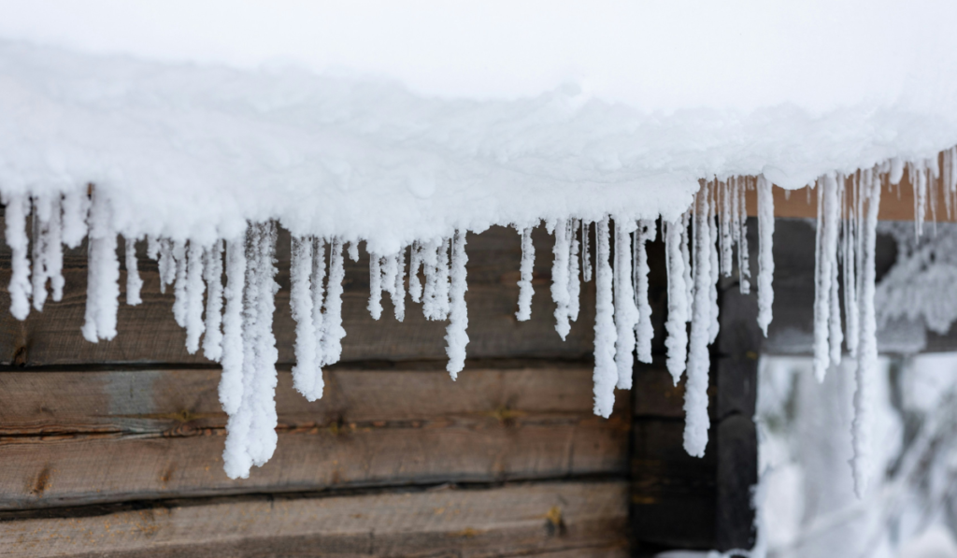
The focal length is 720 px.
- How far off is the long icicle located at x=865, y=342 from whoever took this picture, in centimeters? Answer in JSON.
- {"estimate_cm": 109.8}
